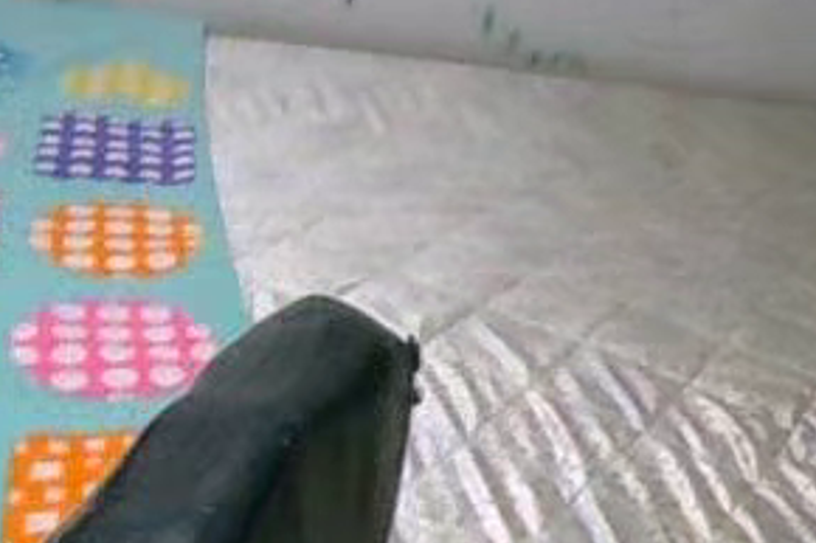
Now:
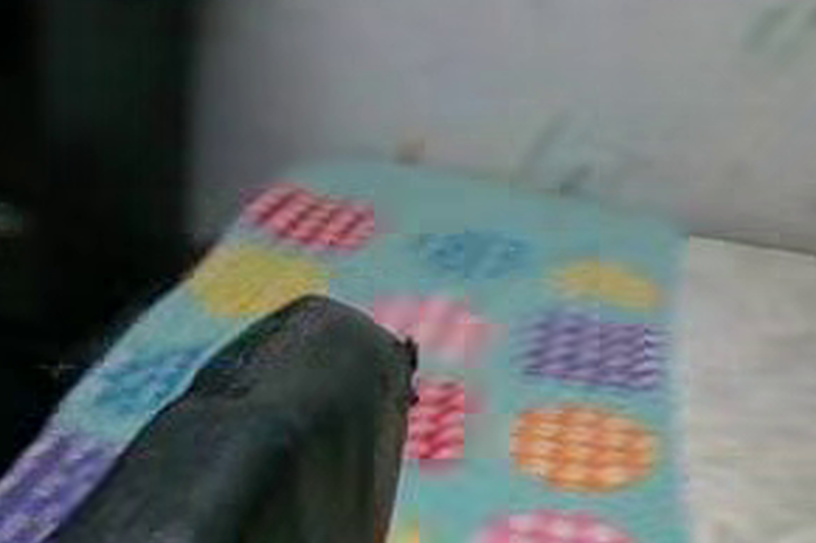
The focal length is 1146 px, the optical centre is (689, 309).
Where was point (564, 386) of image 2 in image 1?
[92, 186]
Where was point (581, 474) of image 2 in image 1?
[125, 263]
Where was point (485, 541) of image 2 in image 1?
[27, 332]
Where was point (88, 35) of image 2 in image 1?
out of view
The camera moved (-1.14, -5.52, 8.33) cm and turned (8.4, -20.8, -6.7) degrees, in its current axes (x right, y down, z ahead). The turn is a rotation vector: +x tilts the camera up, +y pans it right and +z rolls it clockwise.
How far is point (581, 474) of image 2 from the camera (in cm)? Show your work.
In image 1: (125, 263)
Lens distortion: small
With the camera's turn undone = (125, 263) rotated by (-8.4, 20.8, 6.7) degrees = (579, 393)
Shift in y = 393 - 474 = -81 px
Pixels from centre = 393 - 309 = 84 px
Depth = (focal length * move down - pixels from centre * move ahead) / shift = (1146 * (-5.52) - 84 * 8.33) / (-81) = (-6325.92 - 699.72) / (-81) = -7025.64 / (-81) = 86.7 cm
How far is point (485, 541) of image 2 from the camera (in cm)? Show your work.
In image 1: (27, 332)
Lens distortion: small
With the camera's turn undone = (27, 332) rotated by (-8.4, 20.8, 6.7) degrees = (492, 443)
Shift in y = 443 - 541 = -98 px
Pixels from centre = 443 - 309 = 134 px
Depth = (focal length * move down - pixels from centre * move ahead) / shift = (1146 * (-5.52) - 134 * 8.33) / (-98) = (-6325.92 - 1116.22) / (-98) = -7442.14 / (-98) = 75.9 cm
